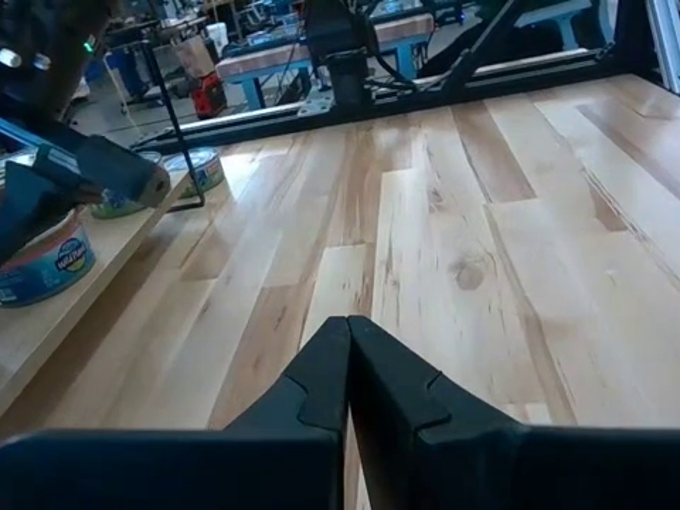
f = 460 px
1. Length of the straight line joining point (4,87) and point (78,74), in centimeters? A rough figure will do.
It's about 4 cm.
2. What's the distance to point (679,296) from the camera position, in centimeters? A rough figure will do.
27 cm, roughly.
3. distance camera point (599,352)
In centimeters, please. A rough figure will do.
Roughly 25 cm.
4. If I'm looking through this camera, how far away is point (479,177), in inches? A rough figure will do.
It's about 18 in away.
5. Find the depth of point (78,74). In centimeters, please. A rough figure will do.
About 22 cm.
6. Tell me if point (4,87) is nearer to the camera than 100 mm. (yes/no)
no
